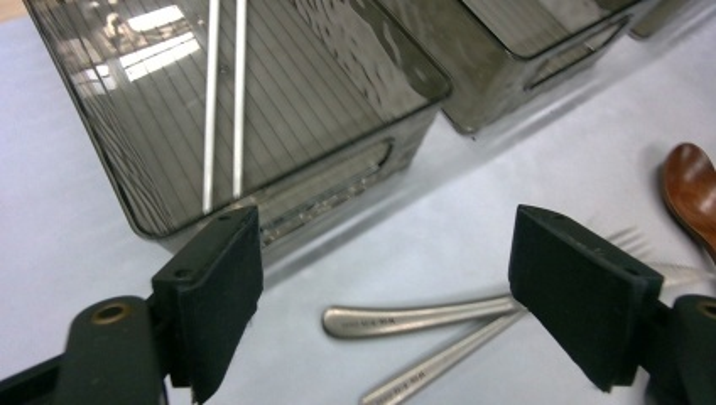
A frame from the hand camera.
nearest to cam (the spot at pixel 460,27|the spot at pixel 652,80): the spot at pixel 460,27
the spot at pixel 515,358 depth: 20.8cm
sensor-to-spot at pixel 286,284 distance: 21.0cm
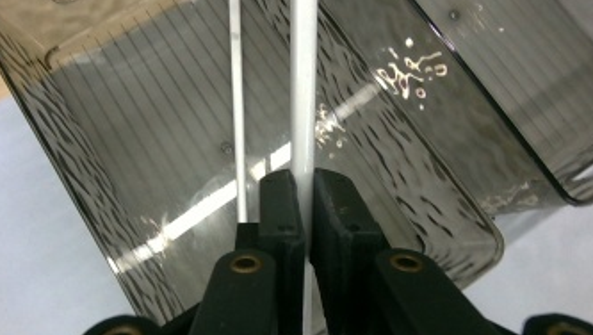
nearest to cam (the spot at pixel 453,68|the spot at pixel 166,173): the spot at pixel 453,68
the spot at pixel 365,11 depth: 24.2cm
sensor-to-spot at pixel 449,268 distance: 20.4cm
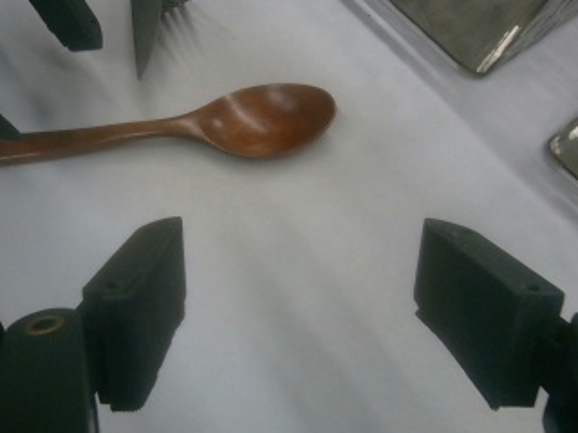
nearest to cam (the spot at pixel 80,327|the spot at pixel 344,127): the spot at pixel 80,327
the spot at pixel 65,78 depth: 20.5cm
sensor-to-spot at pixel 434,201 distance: 19.9cm
